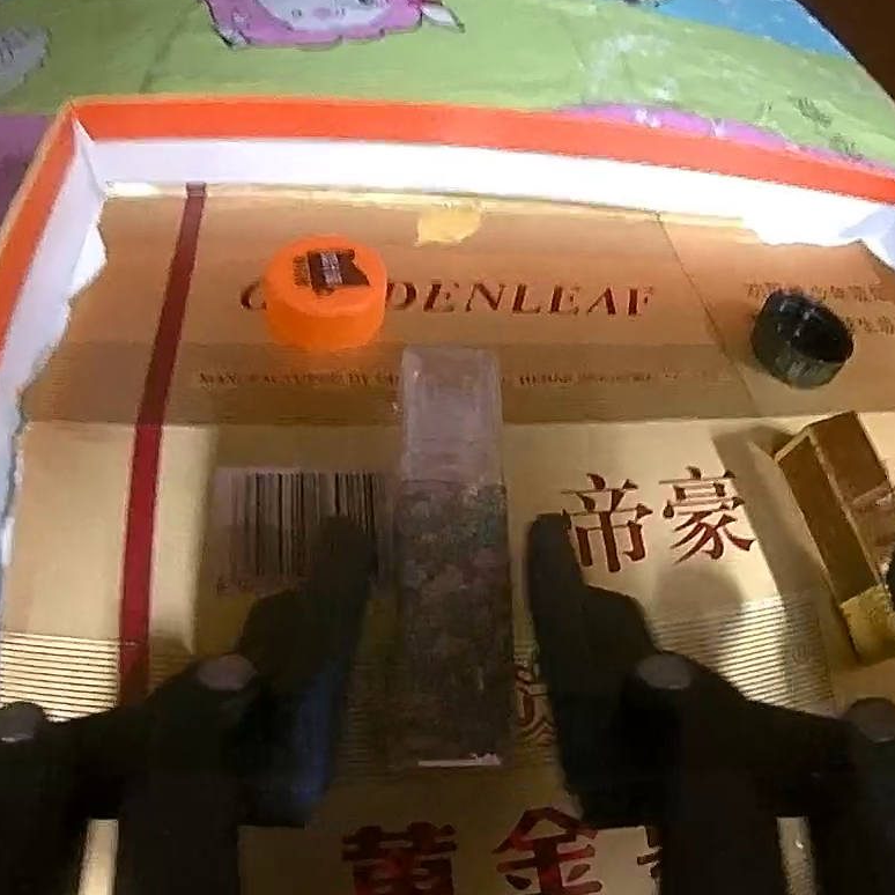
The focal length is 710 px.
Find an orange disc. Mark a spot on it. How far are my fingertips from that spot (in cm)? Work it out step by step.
Where the fingertips would meet: pixel (449, 537), depth ≈ 13.1 cm
Orange disc: pixel (327, 288), depth ≈ 16.6 cm
Ahead = object depth - fingertip depth = 16.6 - 13.1 = 3.5 cm
Right of the fingertips ≈ -2.9 cm
Down from the fingertips ≈ -5.0 cm
Distance = √(ahead² + right² + down²) = √(3.5² + (-2.9)² + (-5.0)²) = 6.8 cm
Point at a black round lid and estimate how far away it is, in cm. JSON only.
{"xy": [803, 340], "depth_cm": 18.3}
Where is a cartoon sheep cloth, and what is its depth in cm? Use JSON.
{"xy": [315, 6], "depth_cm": 29.7}
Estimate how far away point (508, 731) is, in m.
0.102
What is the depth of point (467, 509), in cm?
12.3
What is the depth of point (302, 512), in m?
0.141
